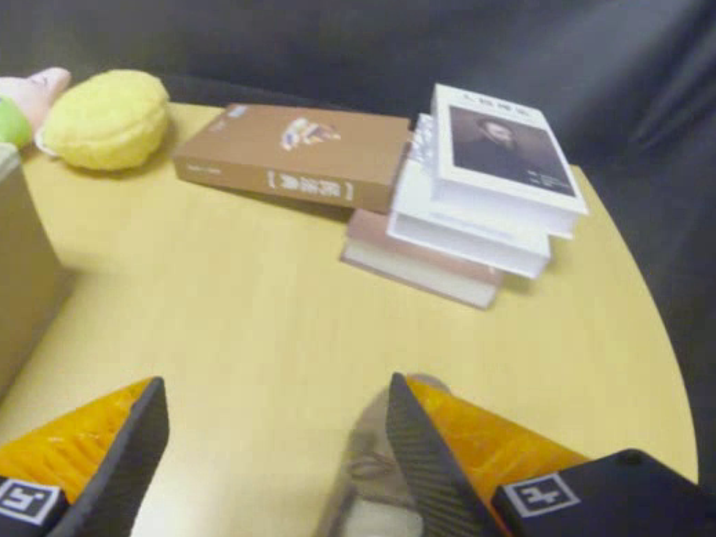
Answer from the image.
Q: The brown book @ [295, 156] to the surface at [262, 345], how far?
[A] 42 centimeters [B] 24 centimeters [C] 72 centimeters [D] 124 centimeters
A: [B] 24 centimeters
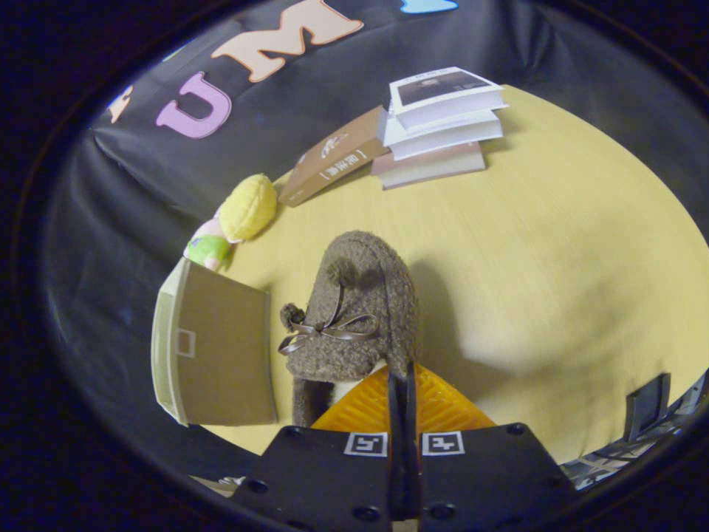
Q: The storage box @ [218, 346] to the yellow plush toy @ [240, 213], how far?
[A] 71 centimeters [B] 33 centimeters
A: [B] 33 centimeters
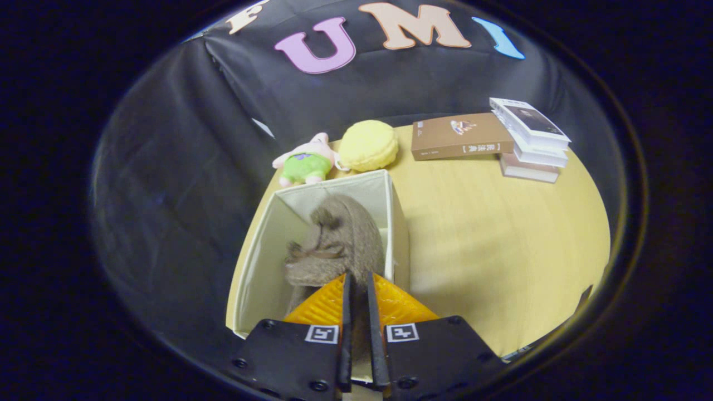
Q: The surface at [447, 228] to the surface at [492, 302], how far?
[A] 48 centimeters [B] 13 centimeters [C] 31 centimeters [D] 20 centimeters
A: [D] 20 centimeters
